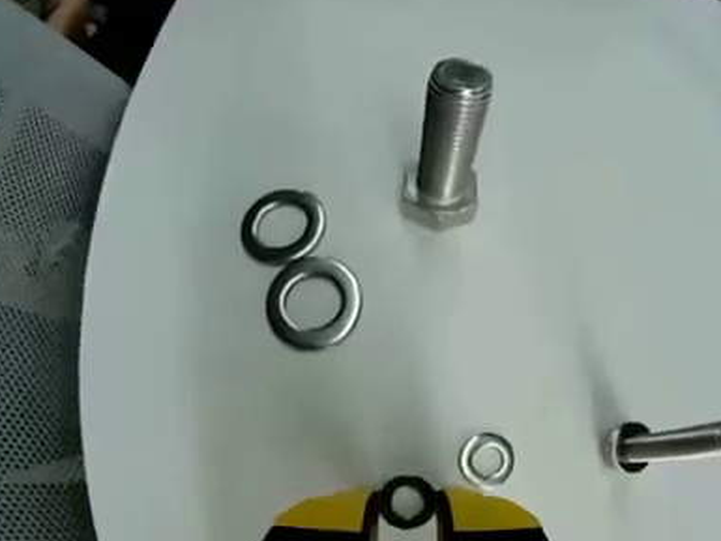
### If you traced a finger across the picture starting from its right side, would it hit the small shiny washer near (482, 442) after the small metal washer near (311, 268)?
no

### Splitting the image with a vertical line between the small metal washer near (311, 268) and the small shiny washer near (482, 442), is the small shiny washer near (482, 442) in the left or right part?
right

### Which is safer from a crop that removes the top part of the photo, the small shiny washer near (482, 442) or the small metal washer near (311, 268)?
the small shiny washer

